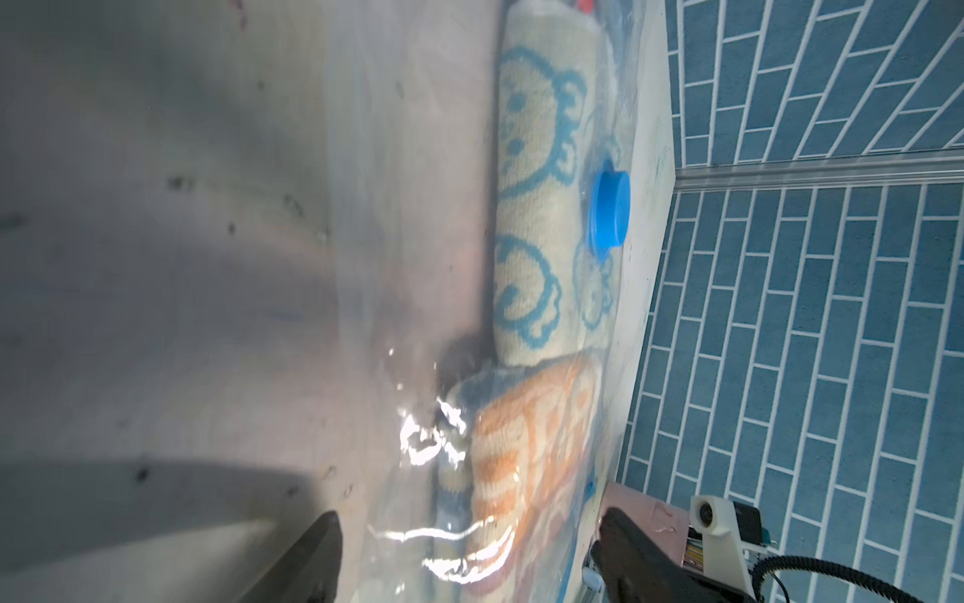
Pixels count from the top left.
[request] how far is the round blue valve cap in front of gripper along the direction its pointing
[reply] 11 centimeters
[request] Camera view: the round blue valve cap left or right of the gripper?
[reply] Right
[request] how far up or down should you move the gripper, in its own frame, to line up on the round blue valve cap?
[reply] Up: 7 centimeters
